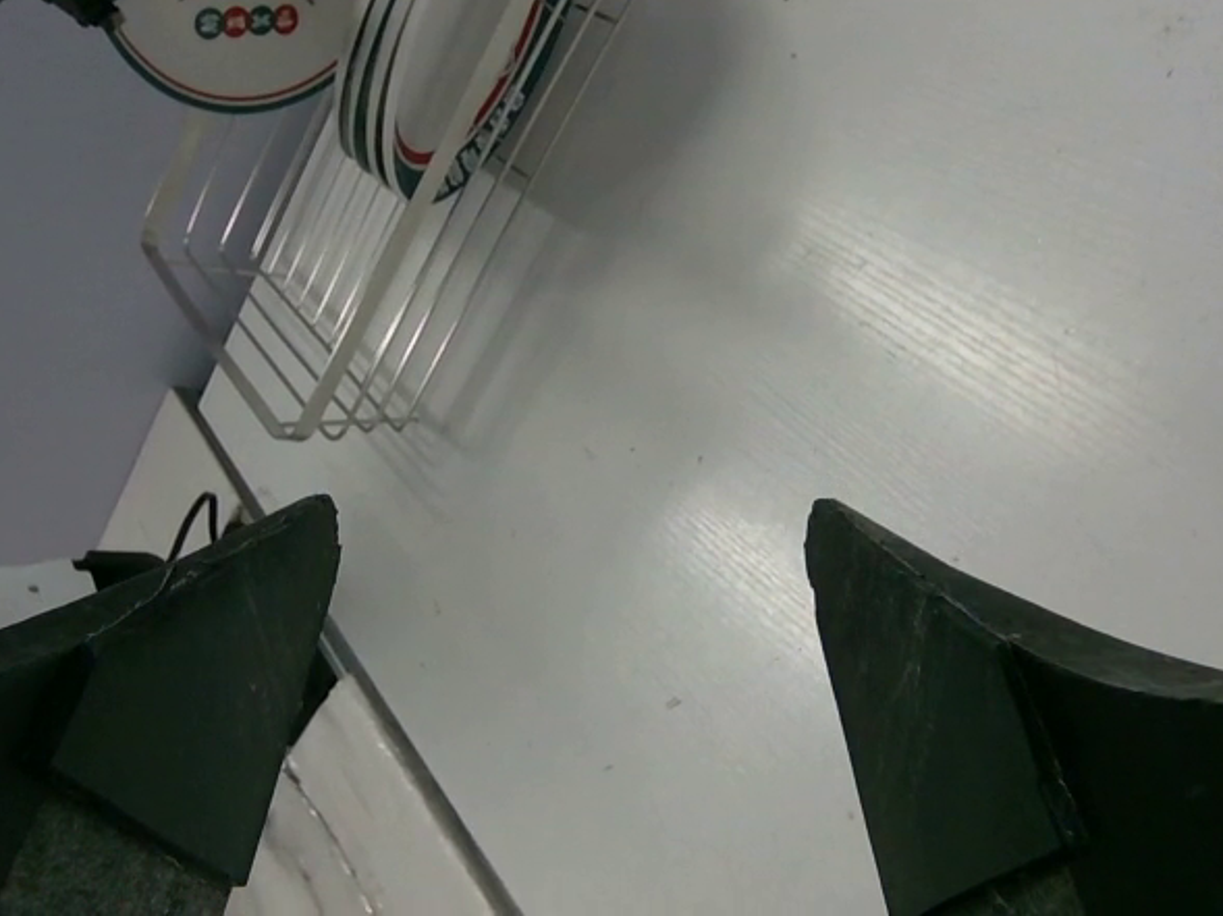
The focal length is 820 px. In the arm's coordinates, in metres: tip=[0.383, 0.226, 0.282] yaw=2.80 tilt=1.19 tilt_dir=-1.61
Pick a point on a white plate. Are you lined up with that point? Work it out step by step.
White plate: at (233, 23)
Where the gripper would land if lowered straight down: (961, 558)
Error right in the image ≈ -0.297 m
Error up in the image ≈ 0.286 m
Image right, in the arm's axes = (cos(yaw), sin(yaw)) = (cos(2.80), sin(2.80)) = (-0.942, 0.335)
Image up, in the arm's axes = (-sin(yaw), cos(yaw)) = (-0.335, -0.942)
Move = error right · image right + error up · image up = -0.297 · (-0.942, 0.335) + 0.286 · (-0.335, -0.942) = (0.184, -0.369) m
New position = tip + move = (0.383, 0.226) + (0.184, -0.369) = (0.567, -0.143) m
Distance to move = √(0.184² + (-0.369)²) = 0.412 m
Lined up (within 0.02 m)? 0.412 ≥ 0.02, so no
